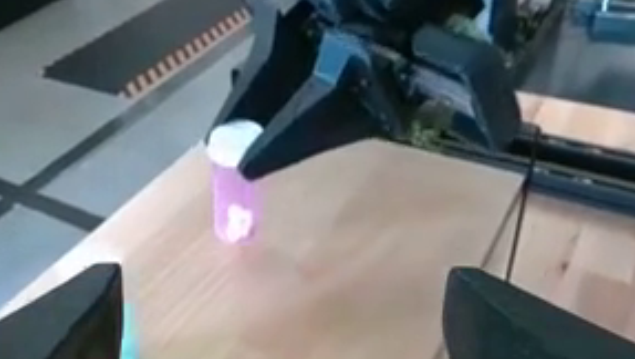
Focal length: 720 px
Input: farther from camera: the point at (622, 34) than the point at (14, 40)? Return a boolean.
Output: False
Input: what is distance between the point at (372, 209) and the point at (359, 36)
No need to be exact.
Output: 0.1 m
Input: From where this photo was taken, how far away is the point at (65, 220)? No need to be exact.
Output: 2.0 m
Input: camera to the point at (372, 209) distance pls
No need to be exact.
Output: 0.4 m
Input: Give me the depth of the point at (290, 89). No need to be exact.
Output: 0.4 m
